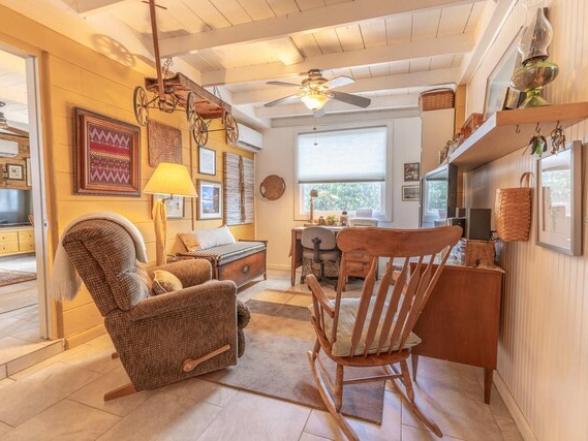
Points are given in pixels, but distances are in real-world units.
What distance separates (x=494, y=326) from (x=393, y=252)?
94 cm

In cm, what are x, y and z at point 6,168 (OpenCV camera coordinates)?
(-564, -102, 577)

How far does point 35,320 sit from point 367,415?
2883 millimetres

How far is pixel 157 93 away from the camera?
262 cm

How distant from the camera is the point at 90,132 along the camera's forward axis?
2.35 meters

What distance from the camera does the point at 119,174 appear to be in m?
2.63

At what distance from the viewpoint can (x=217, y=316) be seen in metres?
1.81

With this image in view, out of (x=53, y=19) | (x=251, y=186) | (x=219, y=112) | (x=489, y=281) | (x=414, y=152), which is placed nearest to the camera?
(x=489, y=281)

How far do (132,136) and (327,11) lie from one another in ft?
6.65

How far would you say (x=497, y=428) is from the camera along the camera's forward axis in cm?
141

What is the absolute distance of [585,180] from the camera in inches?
38.1

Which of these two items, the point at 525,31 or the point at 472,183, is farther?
the point at 472,183

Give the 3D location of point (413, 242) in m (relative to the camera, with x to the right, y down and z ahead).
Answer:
(0.49, 0.09, 1.14)

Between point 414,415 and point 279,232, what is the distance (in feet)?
12.5

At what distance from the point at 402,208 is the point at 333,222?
3.57ft

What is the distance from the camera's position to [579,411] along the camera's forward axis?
0.98 metres

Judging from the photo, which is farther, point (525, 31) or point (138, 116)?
point (138, 116)

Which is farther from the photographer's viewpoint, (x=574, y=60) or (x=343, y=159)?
(x=343, y=159)

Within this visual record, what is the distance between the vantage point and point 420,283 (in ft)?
4.19

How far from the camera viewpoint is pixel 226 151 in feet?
14.4

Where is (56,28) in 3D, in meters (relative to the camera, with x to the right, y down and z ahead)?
(-1.73, -1.40, 2.13)

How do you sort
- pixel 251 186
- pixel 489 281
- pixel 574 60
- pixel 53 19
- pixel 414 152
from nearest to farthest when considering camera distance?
pixel 574 60 < pixel 489 281 < pixel 53 19 < pixel 414 152 < pixel 251 186

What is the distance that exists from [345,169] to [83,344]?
3.93 metres
